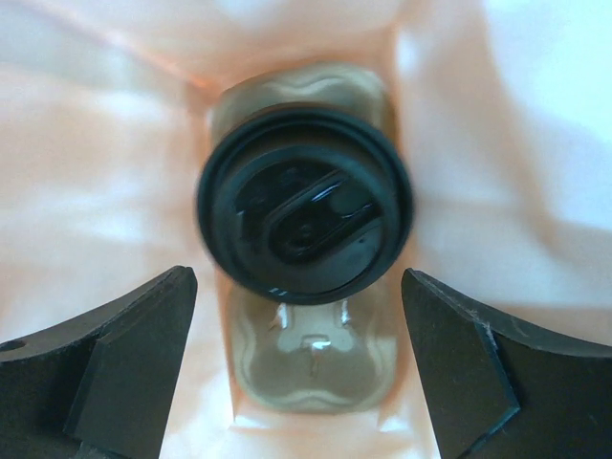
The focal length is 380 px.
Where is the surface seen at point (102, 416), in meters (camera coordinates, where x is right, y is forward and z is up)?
(-0.044, 0.081, -0.040)

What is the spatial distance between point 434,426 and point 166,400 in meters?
0.085

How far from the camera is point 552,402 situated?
62 mm

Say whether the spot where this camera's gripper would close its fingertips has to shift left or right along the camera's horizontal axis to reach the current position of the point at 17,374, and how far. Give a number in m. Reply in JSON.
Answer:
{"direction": "left", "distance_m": 0.041}

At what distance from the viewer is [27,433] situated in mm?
62

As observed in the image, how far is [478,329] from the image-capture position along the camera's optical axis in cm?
8.8

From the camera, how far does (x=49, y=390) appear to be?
64mm

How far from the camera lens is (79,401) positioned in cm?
7.2

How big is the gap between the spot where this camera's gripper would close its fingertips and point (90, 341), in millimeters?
83

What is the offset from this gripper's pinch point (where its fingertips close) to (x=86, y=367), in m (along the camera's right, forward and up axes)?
(-0.041, -0.075, -0.009)

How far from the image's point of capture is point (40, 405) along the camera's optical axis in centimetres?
6.2

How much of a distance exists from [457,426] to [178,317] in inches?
3.63

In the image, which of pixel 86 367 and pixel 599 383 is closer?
pixel 599 383

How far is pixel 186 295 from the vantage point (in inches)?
5.45

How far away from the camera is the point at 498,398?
0.256 feet

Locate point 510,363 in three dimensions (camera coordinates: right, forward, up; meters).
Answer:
(0.040, 0.074, -0.026)

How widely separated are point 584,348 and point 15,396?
100 mm

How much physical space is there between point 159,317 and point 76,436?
0.138ft

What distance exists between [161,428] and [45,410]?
0.060 meters

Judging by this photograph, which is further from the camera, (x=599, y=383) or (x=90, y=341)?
(x=90, y=341)

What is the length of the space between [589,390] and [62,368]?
0.283 feet

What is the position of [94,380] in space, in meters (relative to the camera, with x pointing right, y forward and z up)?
(-0.044, 0.077, -0.031)

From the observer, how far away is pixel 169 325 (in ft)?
0.395
